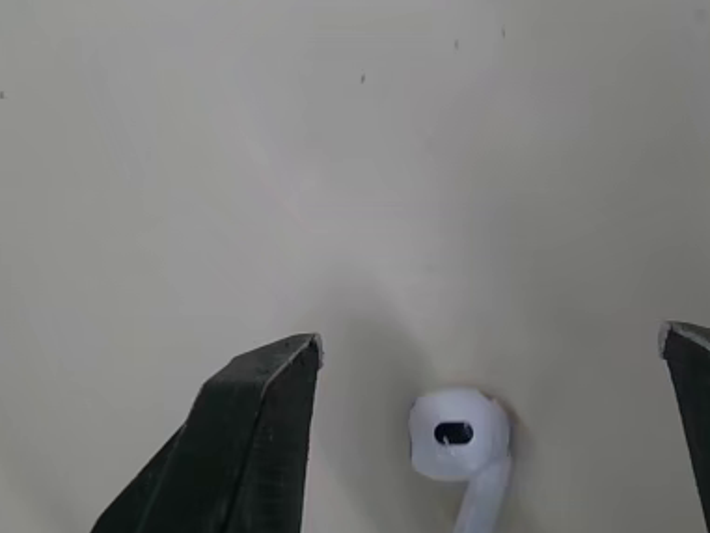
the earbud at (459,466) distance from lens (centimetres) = 12.4
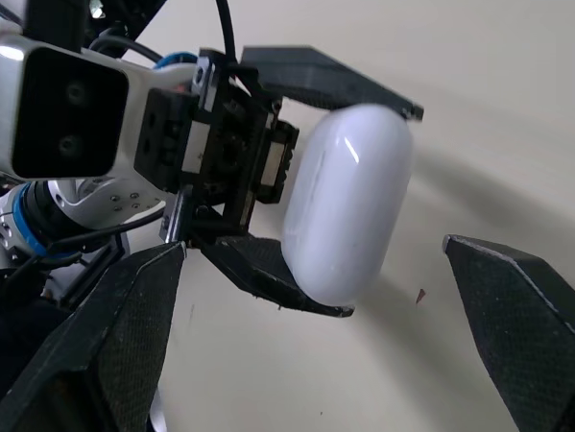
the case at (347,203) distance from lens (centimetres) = 8.5
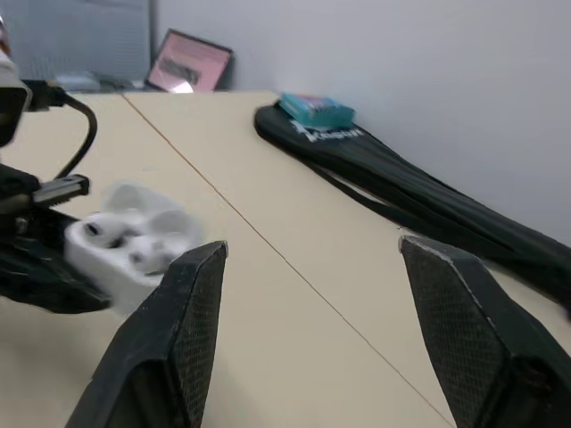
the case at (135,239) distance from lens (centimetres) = 15.2
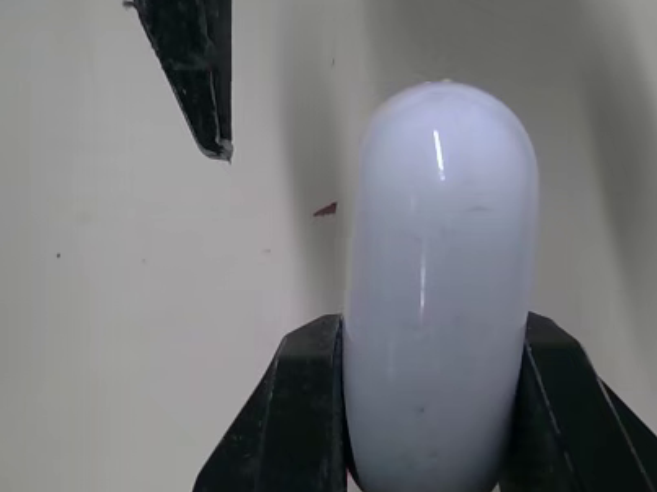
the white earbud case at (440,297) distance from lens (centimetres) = 6.7
